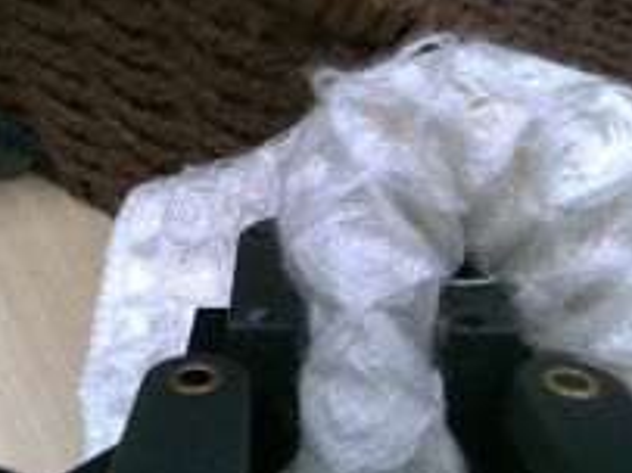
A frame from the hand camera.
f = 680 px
Q: Is the point at (437,290) at less than 12 centimetres from the camera?
A) Yes
B) No
A: A) Yes
Q: Is the point at (322,219) at less than 20 centimetres from the camera?
A) Yes
B) No
A: A) Yes
Q: Is the point at (400,371) at less than 17 centimetres from the camera?
A) No
B) Yes
A: B) Yes
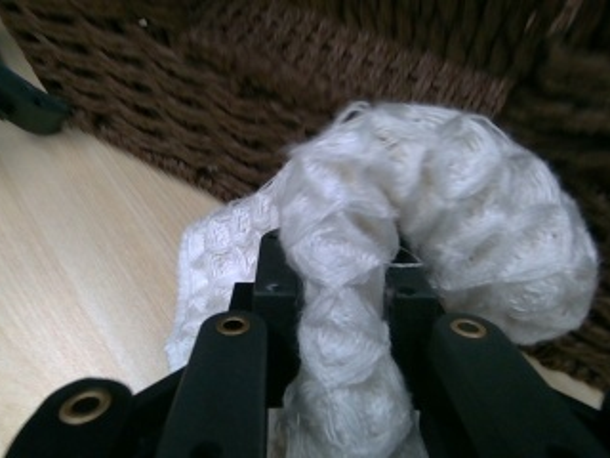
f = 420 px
Q: Is the point at (107,77) at less than 8 centimetres from the camera?
A) Yes
B) No
A: B) No
Q: Is the point at (435,161) at less than 10 centimetres from the camera?
A) Yes
B) No
A: A) Yes
Q: Is the point at (61,376) at less than 5 centimetres from the camera?
A) No
B) Yes
A: A) No
